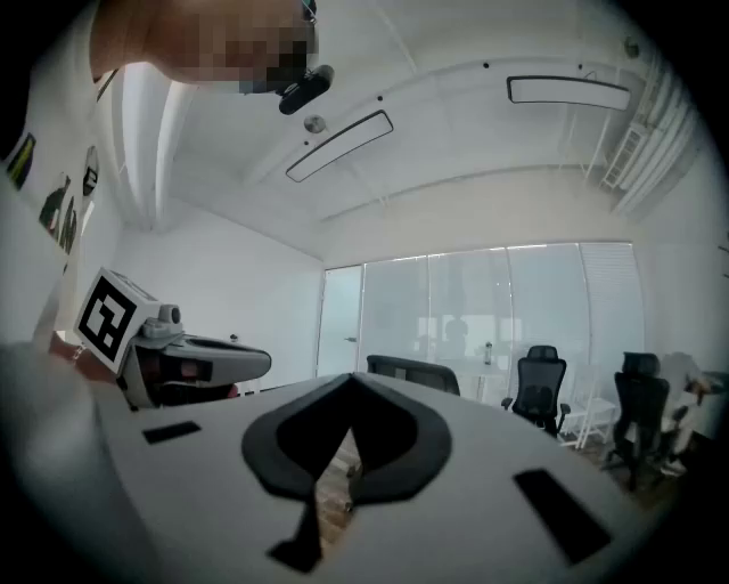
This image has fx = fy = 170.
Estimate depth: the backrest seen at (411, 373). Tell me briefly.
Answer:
From the viewpoint of this photo, the backrest seen at (411, 373) is 0.49m away.
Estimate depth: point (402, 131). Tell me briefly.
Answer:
From the viewpoint of this photo, point (402, 131) is 1.63m away.
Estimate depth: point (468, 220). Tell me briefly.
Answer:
From the viewpoint of this photo, point (468, 220) is 2.25m away.
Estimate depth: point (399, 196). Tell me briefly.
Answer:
From the viewpoint of this photo, point (399, 196) is 2.98m away.
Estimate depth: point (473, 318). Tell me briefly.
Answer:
From the viewpoint of this photo, point (473, 318) is 2.01m away.
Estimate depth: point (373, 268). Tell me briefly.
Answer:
From the viewpoint of this photo, point (373, 268) is 3.00m away.
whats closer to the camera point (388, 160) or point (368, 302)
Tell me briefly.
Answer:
For point (388, 160) versus point (368, 302), closer to the camera is point (388, 160).
